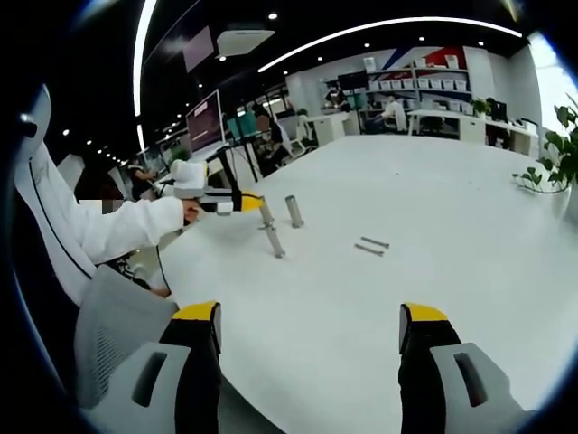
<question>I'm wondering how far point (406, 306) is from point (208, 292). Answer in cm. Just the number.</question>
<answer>30.2</answer>
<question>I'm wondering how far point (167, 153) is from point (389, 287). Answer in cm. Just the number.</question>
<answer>512.9</answer>
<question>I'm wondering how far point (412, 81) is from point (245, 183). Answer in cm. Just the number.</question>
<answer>461.9</answer>
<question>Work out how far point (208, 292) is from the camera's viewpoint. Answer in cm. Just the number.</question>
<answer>29.1</answer>
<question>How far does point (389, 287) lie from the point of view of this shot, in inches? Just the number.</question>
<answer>8.6</answer>
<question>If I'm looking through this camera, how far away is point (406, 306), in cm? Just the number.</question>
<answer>12.9</answer>
